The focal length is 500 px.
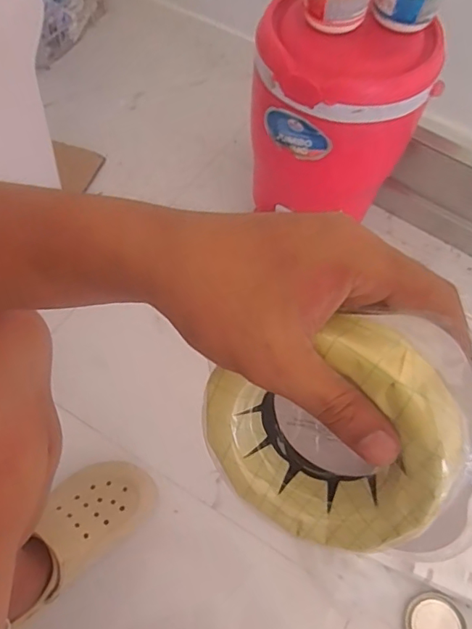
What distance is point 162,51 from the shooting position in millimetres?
1190

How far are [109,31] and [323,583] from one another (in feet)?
4.000

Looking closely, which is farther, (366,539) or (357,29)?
(357,29)

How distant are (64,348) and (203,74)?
0.710 m

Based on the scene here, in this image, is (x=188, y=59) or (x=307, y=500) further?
(x=188, y=59)

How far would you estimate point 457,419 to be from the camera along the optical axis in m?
0.216

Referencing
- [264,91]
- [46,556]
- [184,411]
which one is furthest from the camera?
[184,411]

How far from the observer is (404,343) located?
221 millimetres

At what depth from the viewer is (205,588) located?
3.197 ft

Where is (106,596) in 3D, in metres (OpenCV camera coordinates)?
(-0.269, 0.586, 0.977)

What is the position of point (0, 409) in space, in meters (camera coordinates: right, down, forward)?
(-0.137, 0.056, 0.282)

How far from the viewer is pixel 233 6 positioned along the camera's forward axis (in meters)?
2.084

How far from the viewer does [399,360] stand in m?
0.213

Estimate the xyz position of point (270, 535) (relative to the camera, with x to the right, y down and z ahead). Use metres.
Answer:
(0.047, 0.306, 0.667)

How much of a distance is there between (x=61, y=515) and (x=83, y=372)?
26.6 cm

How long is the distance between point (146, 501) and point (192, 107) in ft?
2.808

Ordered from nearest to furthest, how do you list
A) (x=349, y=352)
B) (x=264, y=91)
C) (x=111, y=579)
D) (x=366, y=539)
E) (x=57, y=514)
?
(x=349, y=352), (x=366, y=539), (x=57, y=514), (x=264, y=91), (x=111, y=579)

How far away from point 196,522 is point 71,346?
0.440 m

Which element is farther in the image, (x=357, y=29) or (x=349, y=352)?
(x=357, y=29)

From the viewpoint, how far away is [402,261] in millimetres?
205

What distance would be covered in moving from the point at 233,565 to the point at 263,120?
79.7 cm

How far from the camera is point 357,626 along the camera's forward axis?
23.96 inches

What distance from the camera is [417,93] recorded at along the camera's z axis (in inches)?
25.26
